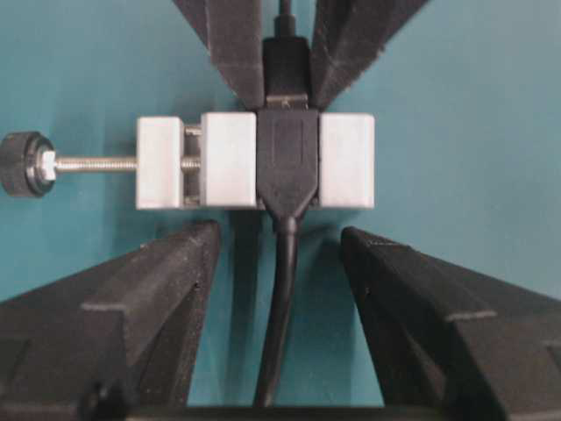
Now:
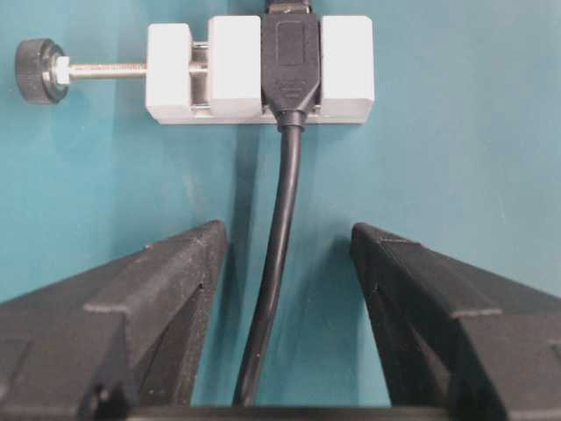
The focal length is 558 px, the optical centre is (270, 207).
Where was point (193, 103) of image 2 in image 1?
[185, 197]
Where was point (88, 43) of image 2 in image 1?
[77, 125]
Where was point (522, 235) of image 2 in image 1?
hidden
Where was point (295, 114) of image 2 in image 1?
[292, 221]
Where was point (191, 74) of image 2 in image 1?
[183, 169]
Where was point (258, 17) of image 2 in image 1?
[253, 115]
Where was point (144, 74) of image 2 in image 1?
[134, 170]
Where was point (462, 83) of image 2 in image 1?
[466, 170]
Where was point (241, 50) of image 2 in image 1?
[235, 150]
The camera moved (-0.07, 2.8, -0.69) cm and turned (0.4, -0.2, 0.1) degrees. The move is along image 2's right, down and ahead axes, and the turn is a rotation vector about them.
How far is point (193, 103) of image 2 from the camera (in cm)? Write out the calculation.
Match in image 1: (185, 197)
Lens distortion: small
Corrected for the turn = (185, 197) rotated by (-0.4, 0.2, -0.1) degrees = (187, 201)
Shift in y = 201 − 103 = 98 px
Pixels from centre = 201 − 207 = -6 px
Depth = (focal length × move down − pixels from centre × move ahead) / shift = (558 × 2.8 − (-6) × (-0.69)) / 98 = (1562.4 − 4.14) / 98 = 1558.26 / 98 = 15.9 cm
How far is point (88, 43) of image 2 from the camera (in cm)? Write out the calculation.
Match in image 1: (77, 125)
Lens distortion: small
Corrected for the turn = (77, 125) rotated by (-0.4, 0.2, -0.1) degrees = (79, 129)
Shift in y = 129 − 43 = 86 px
Pixels from centre = 129 − 207 = -78 px
Depth = (focal length × move down − pixels from centre × move ahead) / shift = (558 × 2.8 − (-78) × (-0.69)) / 86 = (1562.4 − 53.82) / 86 = 1508.58 / 86 = 17.5 cm
